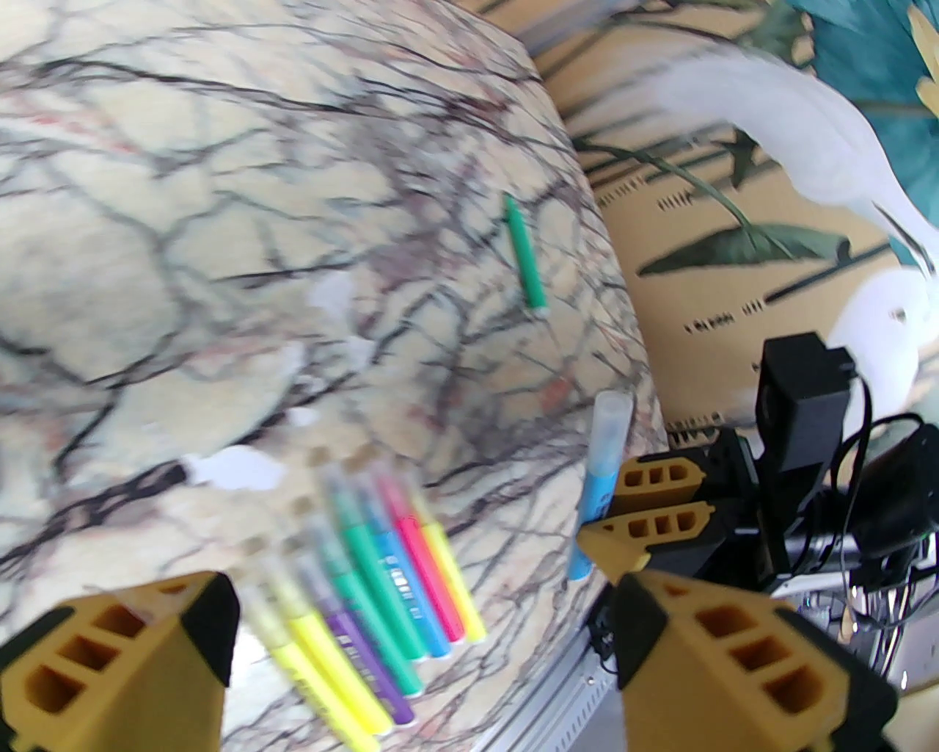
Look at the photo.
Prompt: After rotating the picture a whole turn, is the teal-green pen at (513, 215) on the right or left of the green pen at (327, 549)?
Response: Right.

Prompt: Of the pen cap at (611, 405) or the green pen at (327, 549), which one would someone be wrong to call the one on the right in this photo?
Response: The green pen.

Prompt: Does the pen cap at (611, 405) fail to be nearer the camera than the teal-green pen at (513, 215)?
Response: No.

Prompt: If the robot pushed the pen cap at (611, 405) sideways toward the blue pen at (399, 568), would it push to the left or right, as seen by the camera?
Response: Left.

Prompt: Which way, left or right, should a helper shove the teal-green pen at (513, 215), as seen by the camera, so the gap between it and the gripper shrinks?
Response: Left.

